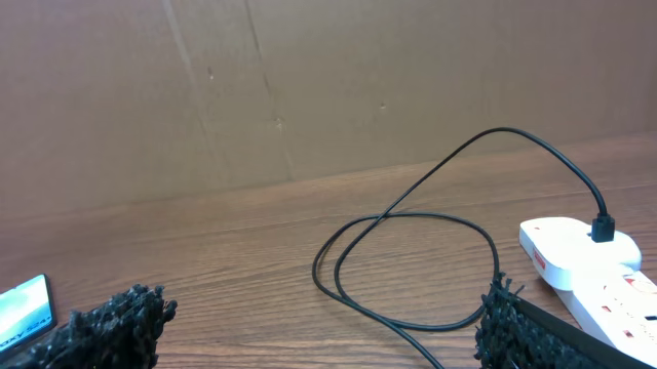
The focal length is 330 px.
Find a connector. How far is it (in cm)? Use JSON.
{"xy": [603, 223], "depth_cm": 26.5}
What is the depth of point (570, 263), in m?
0.268
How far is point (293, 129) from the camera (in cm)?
62.8
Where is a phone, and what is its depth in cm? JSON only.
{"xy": [28, 319], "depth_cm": 42.3}
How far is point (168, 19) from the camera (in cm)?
56.7
